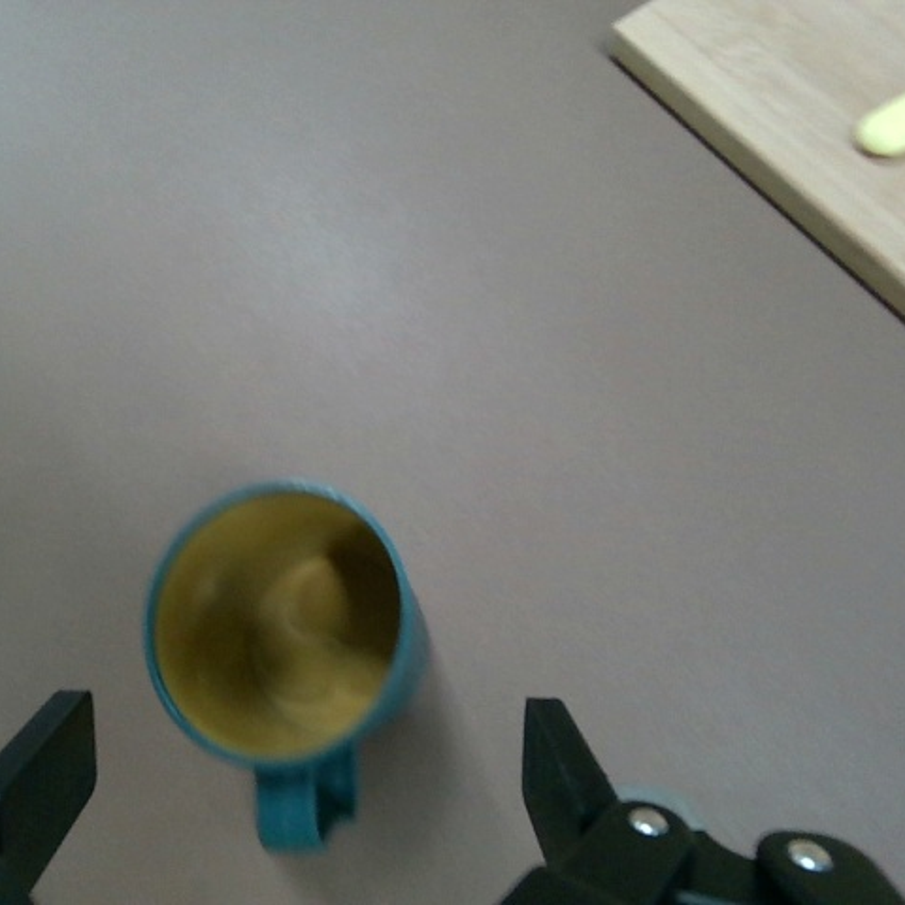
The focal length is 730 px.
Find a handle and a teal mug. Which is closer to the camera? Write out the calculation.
Handle: pixel (306, 800), depth ≈ 21.2 cm
Teal mug: pixel (285, 632), depth ≈ 30.6 cm
Comparison: 21.2 < 30.6
Closer: handle
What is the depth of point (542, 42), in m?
0.385
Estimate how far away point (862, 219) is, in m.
0.307
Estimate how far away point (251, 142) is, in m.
0.397
